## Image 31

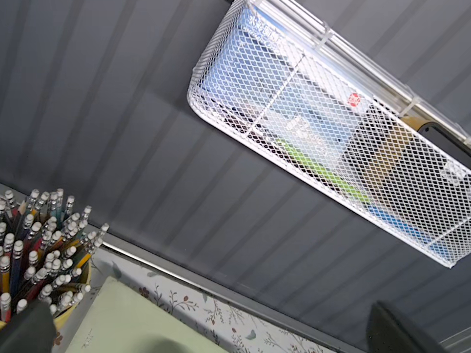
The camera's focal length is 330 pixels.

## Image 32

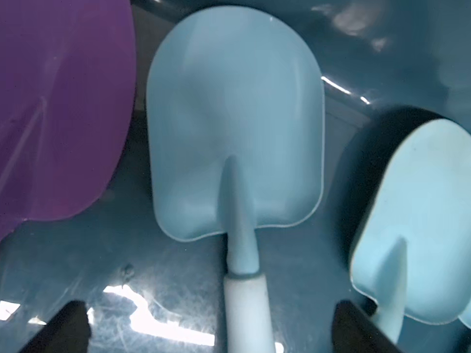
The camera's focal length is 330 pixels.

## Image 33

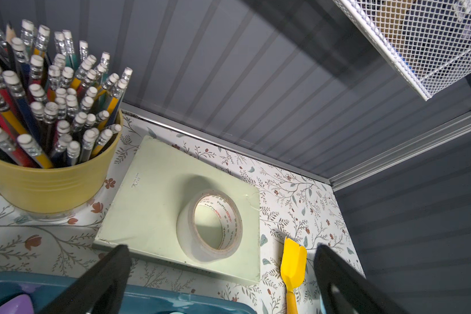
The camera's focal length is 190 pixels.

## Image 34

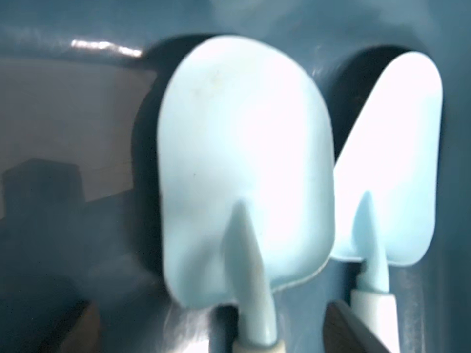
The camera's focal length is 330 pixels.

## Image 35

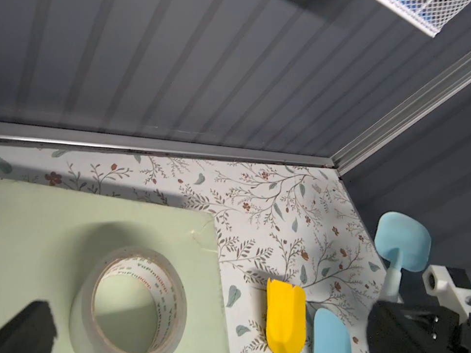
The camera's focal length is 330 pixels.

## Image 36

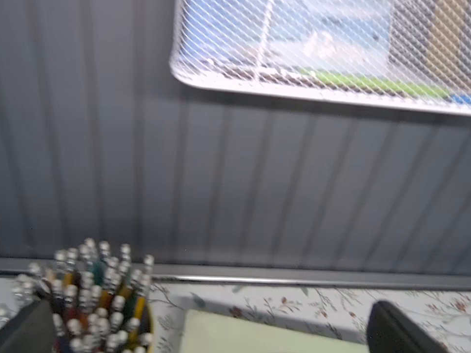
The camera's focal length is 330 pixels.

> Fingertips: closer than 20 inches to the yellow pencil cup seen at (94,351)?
yes
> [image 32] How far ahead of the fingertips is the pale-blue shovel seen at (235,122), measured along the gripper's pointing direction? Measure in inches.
about 2.2 inches
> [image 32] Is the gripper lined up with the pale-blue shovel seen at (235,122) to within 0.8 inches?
no
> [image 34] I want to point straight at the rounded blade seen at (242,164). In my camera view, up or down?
up
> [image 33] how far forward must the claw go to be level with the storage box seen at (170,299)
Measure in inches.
about 2.5 inches
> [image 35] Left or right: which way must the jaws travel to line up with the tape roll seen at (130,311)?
left
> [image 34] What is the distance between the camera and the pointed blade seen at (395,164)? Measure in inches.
about 6.0 inches
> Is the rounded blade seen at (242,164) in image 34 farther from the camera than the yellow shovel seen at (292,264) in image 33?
no
